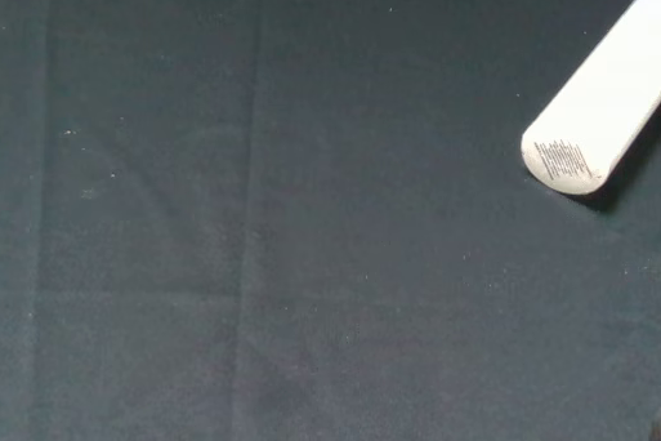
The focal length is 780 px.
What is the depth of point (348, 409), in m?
0.375
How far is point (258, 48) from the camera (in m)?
0.504
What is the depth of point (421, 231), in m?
0.432
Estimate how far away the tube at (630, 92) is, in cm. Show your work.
Physical span ≈ 4.8 cm
Edges: (588, 58), (654, 112)
Apparent span = √((654 - 588)² + (112 - 58)²) = 85 px
Depth = focal length · physical span / apparent span = 780 · 4.8 / 85 = 44.0 cm
